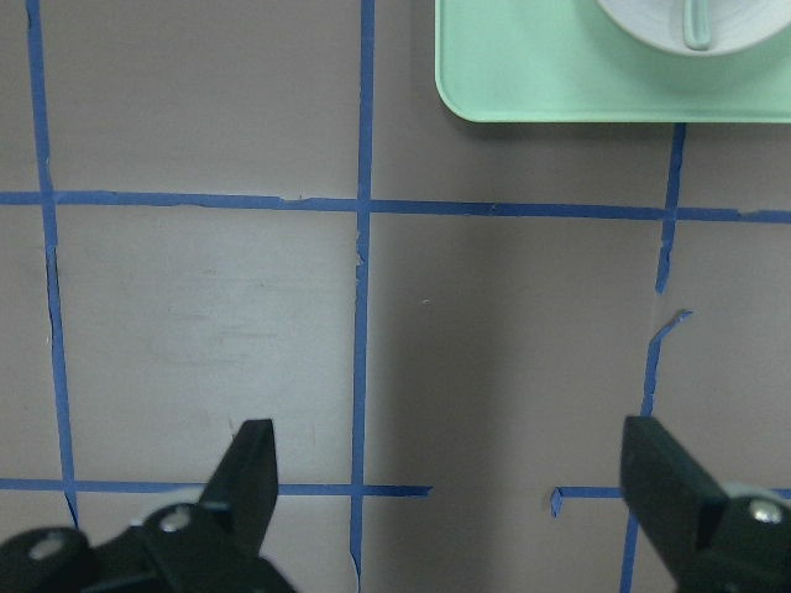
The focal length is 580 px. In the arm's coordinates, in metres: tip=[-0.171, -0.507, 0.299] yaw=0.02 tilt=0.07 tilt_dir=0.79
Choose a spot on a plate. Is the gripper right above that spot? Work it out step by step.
Plate: pixel (743, 24)
Where the gripper would land: (409, 284)
Gap right in the image ≈ 0.242 m
Gap up in the image ≈ 0.187 m
Image right, in the arm's axes = (cos(yaw), sin(yaw)) = (cos(0.02), sin(0.02)) = (1.000, 0.020)
Image up, in the arm's axes = (-sin(yaw), cos(yaw)) = (-0.020, 1.000)
Move = gap right × image right + gap up × image up = 0.242 × (1.000, 0.020) + 0.187 × (-0.020, 1.000) = (0.238, 0.192) m
Goal = tip + move = (-0.171, -0.507) + (0.238, 0.192) = (0.067, -0.315) m
Length of the move = √(0.238² + 0.192²) = 0.306 m
Lined up (within 0.02 m)? 0.306 ≥ 0.02, so no
